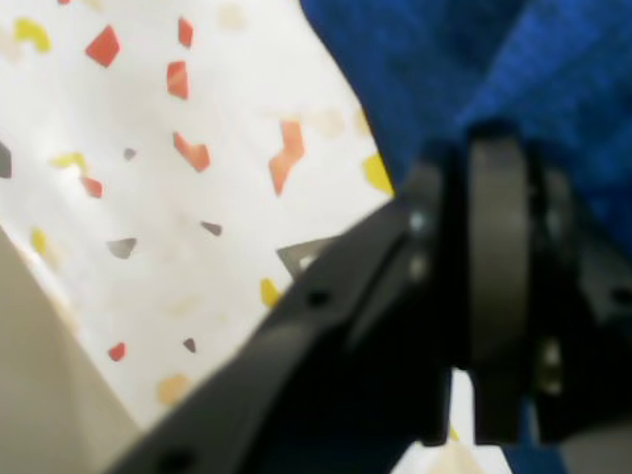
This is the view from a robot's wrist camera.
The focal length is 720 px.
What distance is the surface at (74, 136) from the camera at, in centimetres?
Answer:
~22.4 centimetres.
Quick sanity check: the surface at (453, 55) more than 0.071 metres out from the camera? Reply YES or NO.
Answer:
YES.
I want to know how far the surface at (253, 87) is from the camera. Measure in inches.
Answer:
~7.0 inches.
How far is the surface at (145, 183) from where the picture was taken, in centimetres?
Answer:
~21.5 centimetres.
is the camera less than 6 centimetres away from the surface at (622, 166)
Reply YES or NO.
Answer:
NO.
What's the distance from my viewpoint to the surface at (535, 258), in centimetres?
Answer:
~9.6 centimetres.
